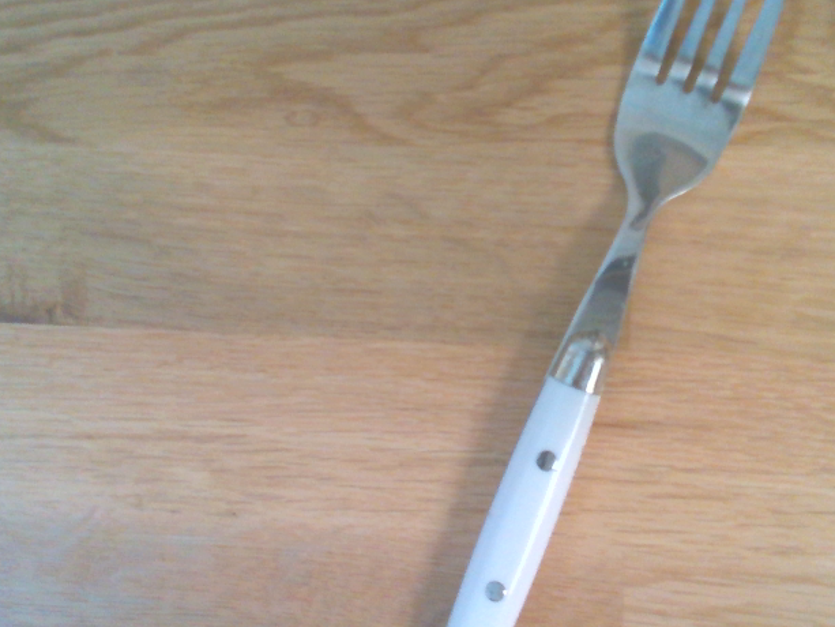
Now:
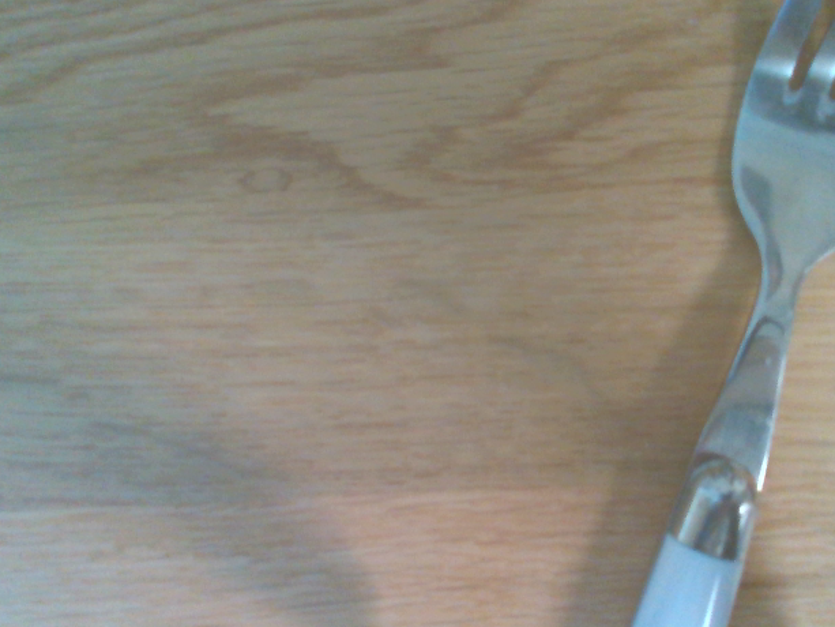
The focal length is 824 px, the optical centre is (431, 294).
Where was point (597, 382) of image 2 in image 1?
[513, 274]
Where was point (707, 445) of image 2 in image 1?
[580, 318]
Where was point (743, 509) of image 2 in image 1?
[600, 361]
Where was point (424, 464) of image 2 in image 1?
[391, 321]
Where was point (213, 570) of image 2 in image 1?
[241, 383]
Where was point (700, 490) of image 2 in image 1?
[572, 346]
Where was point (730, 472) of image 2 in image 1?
[595, 336]
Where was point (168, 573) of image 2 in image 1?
[211, 382]
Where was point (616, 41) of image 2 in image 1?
[544, 43]
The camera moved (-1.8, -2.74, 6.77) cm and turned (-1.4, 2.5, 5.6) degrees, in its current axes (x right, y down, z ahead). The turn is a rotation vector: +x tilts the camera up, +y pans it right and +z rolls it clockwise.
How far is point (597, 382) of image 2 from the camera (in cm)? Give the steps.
In image 1: (513, 274)
Lens distortion: small
Without the rotation = (513, 274) rotated by (1.4, -2.5, -5.6) degrees = (474, 248)
Disparity in y = 248 - 382 = -134 px
Pixels from centre = 248 - 294 = -46 px
Depth = (focal length * move down - pixels from centre * move ahead) / disparity = (824 * (-2.74) - (-46) * 6.77) / (-134) = (-2257.76 - (-311.42)) / (-134) = -1946.34 / (-134) = 14.5 cm
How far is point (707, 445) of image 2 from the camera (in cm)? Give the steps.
In image 1: (580, 318)
Lens distortion: small
Without the rotation = (580, 318) rotated by (1.4, -2.5, -5.6) degrees = (544, 285)
Disparity in x = 544 - 707 = -163 px
Pixels from centre = 544 - 431 = 113 px
Depth = (focal length * move right - pixels from centre * move ahead) / disparity = (824 * (-1.8) - 113 * 6.77) / (-163) = (-1483.2 - 765.01) / (-163) = -2248.21 / (-163) = 13.8 cm
